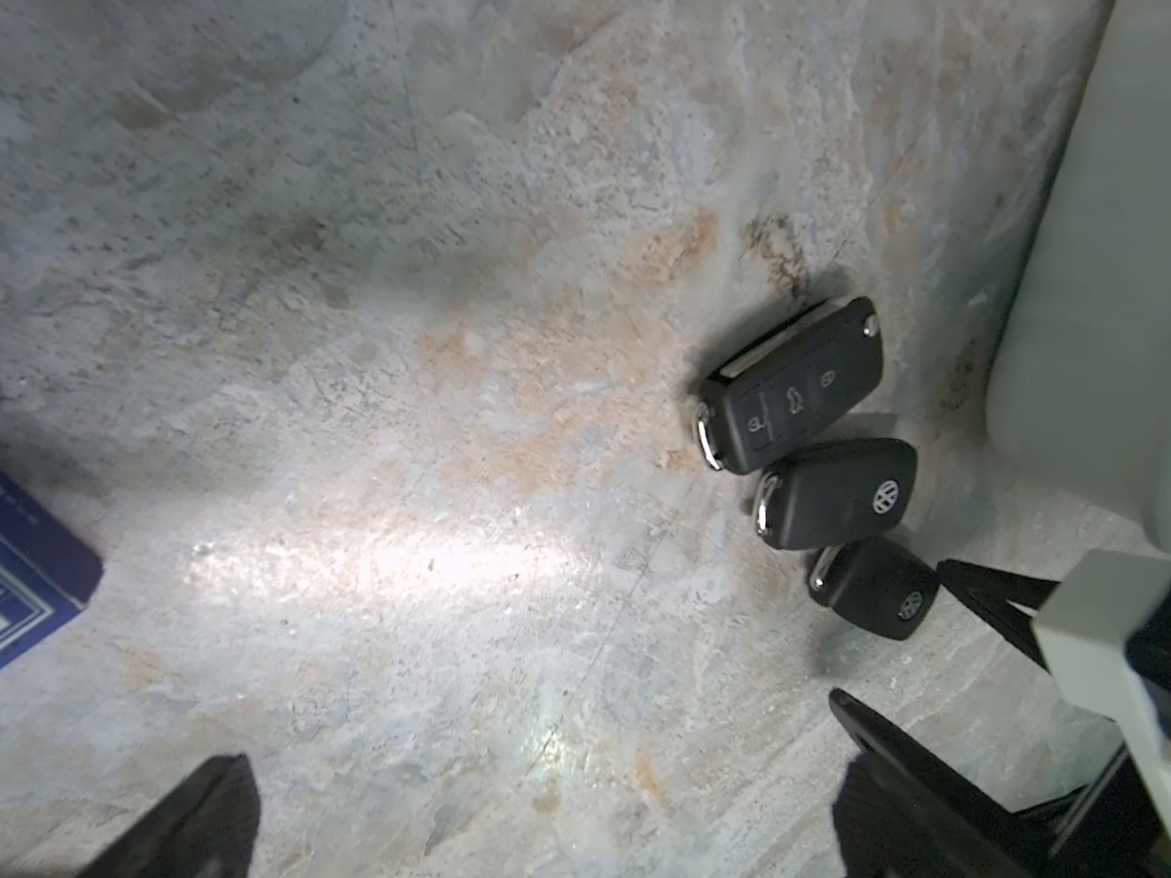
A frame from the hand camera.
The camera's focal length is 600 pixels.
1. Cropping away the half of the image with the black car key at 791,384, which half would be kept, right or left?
left
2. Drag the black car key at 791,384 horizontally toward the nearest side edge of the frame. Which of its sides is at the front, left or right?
right
